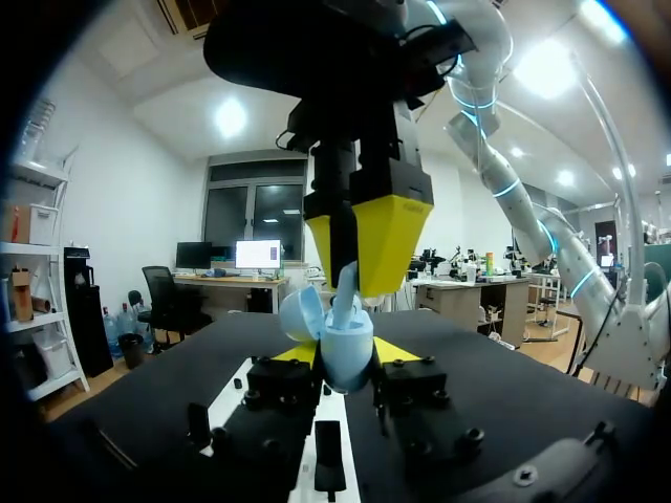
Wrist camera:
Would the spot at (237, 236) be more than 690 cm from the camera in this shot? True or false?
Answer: False
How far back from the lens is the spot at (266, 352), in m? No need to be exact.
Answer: 0.37
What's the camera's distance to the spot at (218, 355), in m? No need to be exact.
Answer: 0.32
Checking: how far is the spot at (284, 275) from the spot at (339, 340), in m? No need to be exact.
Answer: 2.63
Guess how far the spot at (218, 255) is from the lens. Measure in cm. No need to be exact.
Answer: 261
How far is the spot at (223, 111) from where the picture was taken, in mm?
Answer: 1674
